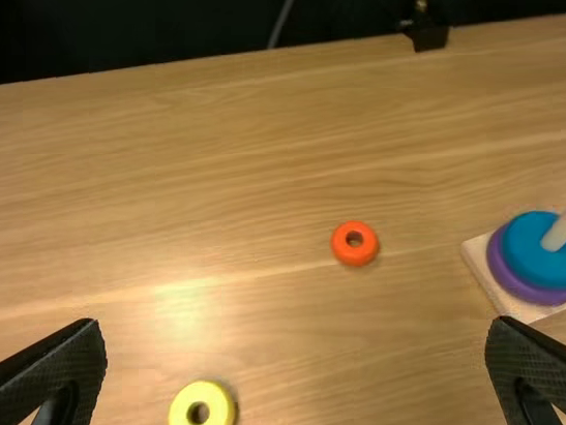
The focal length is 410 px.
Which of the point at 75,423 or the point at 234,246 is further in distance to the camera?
the point at 234,246

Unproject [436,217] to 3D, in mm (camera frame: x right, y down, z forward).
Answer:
(154, 5, 403)

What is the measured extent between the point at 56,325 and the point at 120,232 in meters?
0.103

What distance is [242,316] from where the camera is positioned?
35.9 cm

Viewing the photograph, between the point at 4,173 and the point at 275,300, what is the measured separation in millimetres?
359

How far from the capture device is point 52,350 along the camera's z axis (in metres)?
0.070

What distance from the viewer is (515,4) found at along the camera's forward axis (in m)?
0.672

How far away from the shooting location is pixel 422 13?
55.4 cm

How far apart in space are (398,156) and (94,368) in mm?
419

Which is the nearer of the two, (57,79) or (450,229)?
(450,229)

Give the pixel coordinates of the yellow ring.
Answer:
(222,424)

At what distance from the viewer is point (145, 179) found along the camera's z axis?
0.455 meters

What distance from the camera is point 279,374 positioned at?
0.329 m

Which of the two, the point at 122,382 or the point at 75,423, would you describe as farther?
the point at 122,382

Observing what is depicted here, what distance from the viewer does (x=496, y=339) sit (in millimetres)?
78

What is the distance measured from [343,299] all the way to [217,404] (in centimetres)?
13.5

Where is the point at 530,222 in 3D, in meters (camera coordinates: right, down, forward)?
(0.203, 0.009, 0.326)

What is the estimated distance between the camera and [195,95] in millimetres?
532
